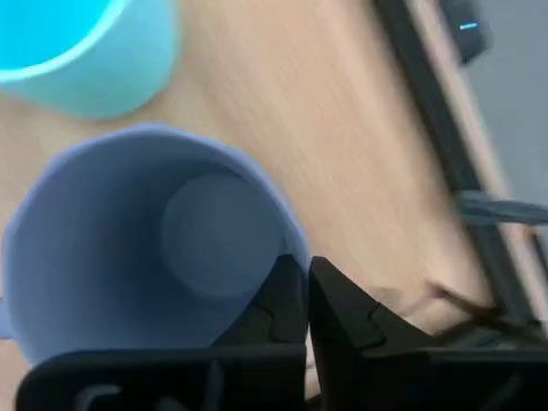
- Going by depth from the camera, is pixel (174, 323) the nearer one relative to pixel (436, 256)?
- Yes.
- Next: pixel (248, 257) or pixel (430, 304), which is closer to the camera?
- I'd say pixel (248, 257).
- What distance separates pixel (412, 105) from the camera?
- The camera is 256 millimetres from pixel (412, 105).
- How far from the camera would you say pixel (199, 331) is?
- It's 140 millimetres away.
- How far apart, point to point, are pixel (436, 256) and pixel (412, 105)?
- It's about 108 millimetres.
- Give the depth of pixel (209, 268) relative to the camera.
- Around 166 millimetres.
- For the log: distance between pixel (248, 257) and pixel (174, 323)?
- Looks like 41 millimetres.
